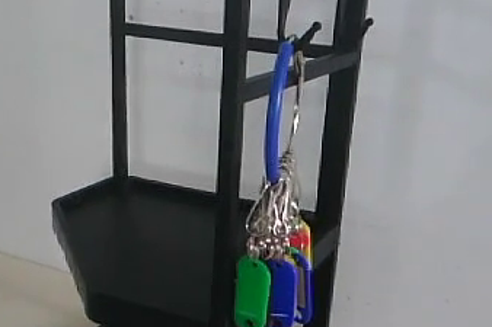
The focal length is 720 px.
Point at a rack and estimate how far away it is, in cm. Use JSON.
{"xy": [150, 247], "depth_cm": 56.1}
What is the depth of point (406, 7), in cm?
62.5
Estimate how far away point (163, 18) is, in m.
0.739
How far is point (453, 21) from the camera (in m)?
0.611
